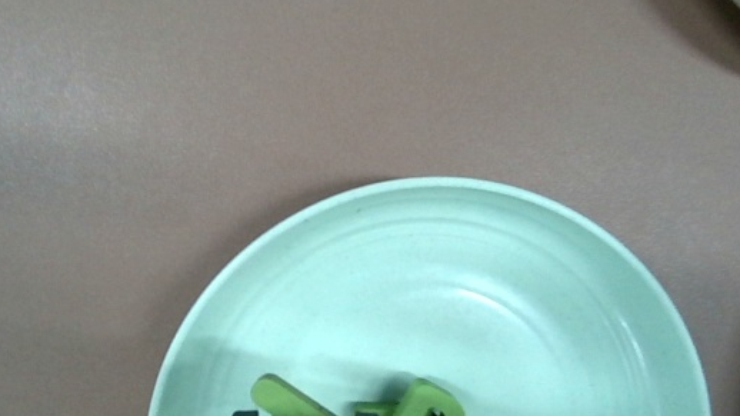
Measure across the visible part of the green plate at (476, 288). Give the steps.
Physical size ≈ 18.3 cm
Opposite edges: (193, 307), (709, 414)
Apparent size = √((709 - 193)² + (414 - 307)²) = 527 px
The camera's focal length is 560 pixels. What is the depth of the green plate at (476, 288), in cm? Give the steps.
Distance = focal length × physical size / apparent size = 560 × 18.3 / 527 = 19.4 cm
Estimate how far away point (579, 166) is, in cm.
21.0
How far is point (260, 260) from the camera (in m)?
0.184
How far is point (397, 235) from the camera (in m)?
0.198
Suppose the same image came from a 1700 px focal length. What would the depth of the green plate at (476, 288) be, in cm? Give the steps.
Distance = focal length × physical size / apparent size = 1700 × 18.3 / 527 = 59.0 cm
